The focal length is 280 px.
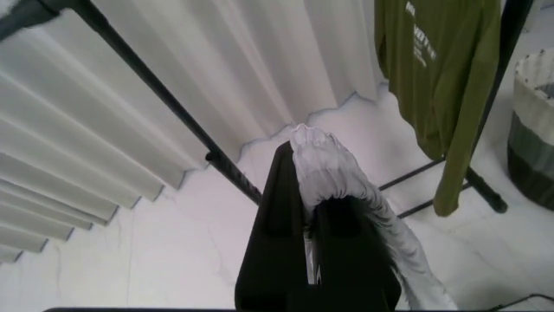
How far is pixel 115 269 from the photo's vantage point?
1.539 m

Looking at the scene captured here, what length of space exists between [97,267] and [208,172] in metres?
0.838

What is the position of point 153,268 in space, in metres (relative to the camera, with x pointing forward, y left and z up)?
(1.455, 0.643, -0.583)

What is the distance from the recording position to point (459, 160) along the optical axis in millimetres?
560

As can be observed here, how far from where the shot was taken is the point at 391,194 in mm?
1212

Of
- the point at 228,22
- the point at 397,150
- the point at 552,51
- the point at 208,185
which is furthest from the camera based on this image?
the point at 208,185

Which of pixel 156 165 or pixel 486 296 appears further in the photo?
pixel 156 165

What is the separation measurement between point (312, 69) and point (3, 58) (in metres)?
1.169

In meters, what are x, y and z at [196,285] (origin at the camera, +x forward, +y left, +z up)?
(1.322, 0.381, -0.612)

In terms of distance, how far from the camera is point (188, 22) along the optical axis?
1.046 metres

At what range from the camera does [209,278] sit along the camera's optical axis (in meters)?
1.315

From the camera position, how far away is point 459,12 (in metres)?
0.407

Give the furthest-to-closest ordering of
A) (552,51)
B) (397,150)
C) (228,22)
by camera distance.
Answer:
(397,150)
(228,22)
(552,51)

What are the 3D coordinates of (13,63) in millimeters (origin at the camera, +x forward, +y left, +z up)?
(942, 902, 321)

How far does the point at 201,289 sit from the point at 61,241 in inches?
46.38

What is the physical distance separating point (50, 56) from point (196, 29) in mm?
516

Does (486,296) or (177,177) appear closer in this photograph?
(486,296)

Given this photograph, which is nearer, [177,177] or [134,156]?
[134,156]

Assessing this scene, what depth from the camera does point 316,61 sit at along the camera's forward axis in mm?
1293

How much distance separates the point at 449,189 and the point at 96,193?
5.510ft

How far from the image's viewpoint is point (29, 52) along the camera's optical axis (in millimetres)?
946

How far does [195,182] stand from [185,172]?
11.6 cm

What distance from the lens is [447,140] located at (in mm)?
554
